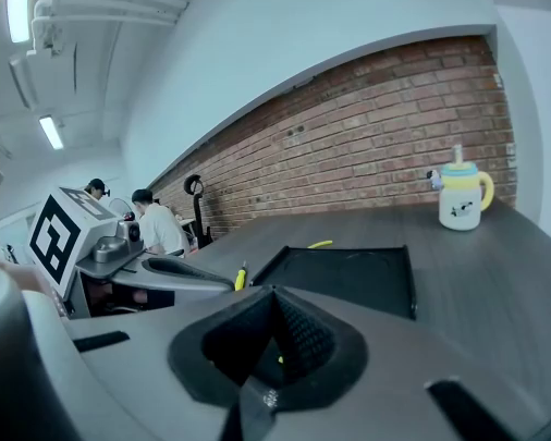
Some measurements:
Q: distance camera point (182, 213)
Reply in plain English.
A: The camera is separated from point (182, 213) by 205.4 centimeters.
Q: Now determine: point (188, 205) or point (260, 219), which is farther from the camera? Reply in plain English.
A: Of the two, point (188, 205) and point (260, 219), the farther is point (188, 205).
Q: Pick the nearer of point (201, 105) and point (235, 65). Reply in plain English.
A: Of point (201, 105) and point (235, 65), the camera is closer to point (235, 65).
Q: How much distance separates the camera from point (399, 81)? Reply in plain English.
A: The depth of point (399, 81) is 46.6 centimeters.
